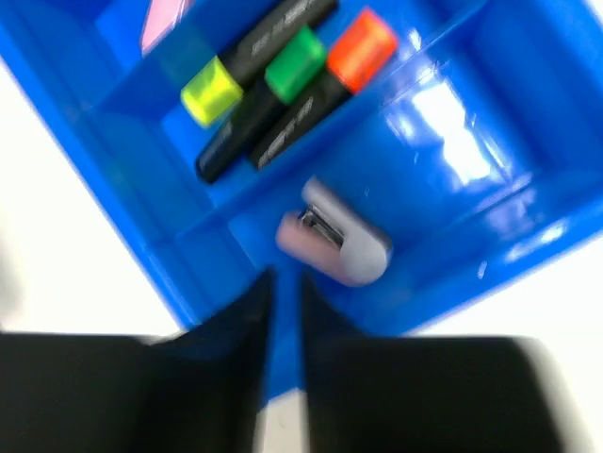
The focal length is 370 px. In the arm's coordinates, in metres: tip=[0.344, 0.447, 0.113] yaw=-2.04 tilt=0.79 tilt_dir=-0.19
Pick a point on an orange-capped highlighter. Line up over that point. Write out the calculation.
Orange-capped highlighter: at (367, 44)
Spot straight below the gripper: (318, 248)
Offset right in the image ~ 0.022 m
Offset up in the image ~ 0.109 m
Image right, in the arm's axes = (cos(yaw), sin(yaw)) = (cos(-2.04), sin(-2.04)) = (-0.452, -0.892)
Image up, in the arm's axes = (-sin(yaw), cos(yaw)) = (0.892, -0.452)
Move = offset right * image right + offset up * image up = 0.022 * (-0.452, -0.892) + 0.109 * (0.892, -0.452) = (0.087, -0.069) m
Goal = tip + move = (0.344, 0.447) + (0.087, -0.069) = (0.431, 0.378) m
Distance to move = sqrt(0.087**2 + (-0.069)**2) = 0.111 m
Lined up already (within 0.02 m)? 0.111 >= 0.02, so no
